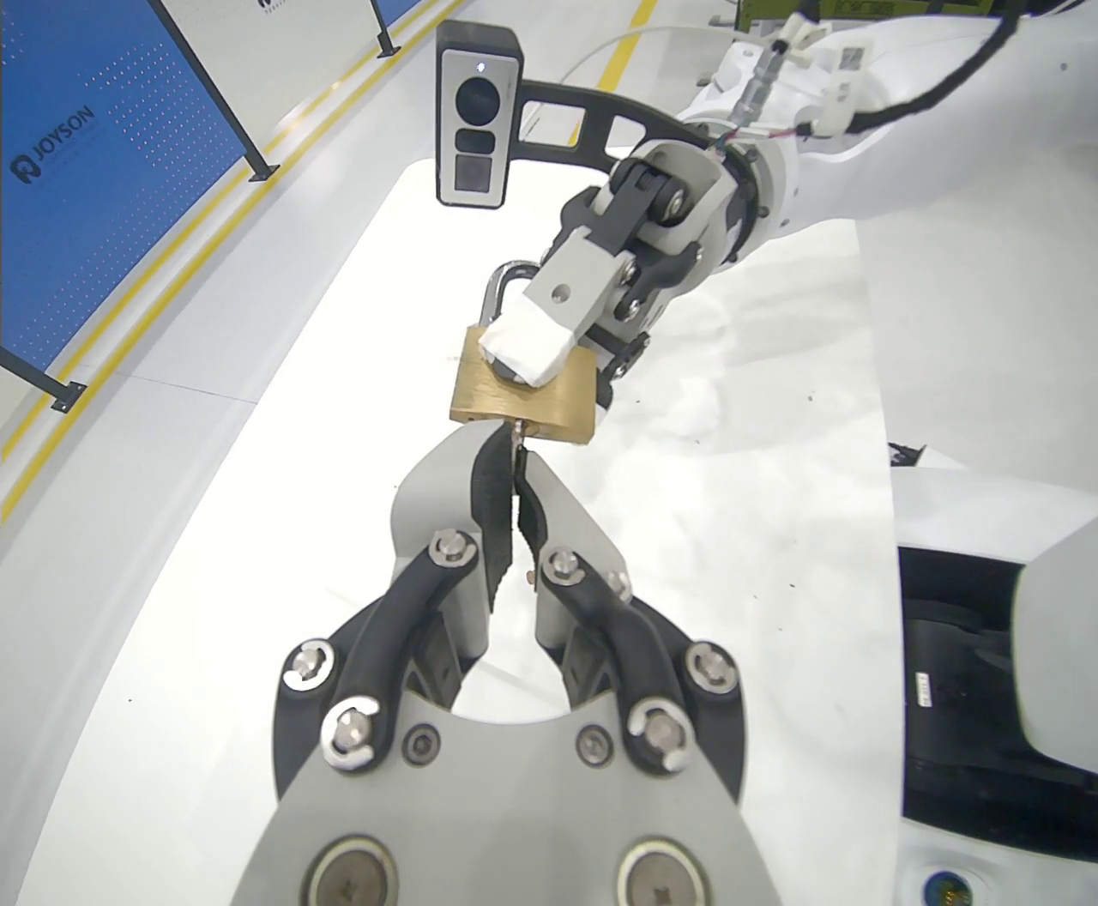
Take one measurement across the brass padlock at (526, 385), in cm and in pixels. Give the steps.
True size ≈ 4.4 cm
Opposite edges: (457, 371), (594, 399)
Size in pixels = sqrt((594 - 457)^2 + (399 - 371)^2) = 140 px
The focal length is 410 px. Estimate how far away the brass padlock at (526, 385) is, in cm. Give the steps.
Depth = focal length * true size / size in pixels = 410 * 4.4 / 140 = 12.9 cm
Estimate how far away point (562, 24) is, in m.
2.352
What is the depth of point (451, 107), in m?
0.163
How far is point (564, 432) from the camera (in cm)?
12.9
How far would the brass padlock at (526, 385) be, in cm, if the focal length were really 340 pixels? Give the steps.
Depth = focal length * true size / size in pixels = 340 * 4.4 / 140 = 10.7 cm
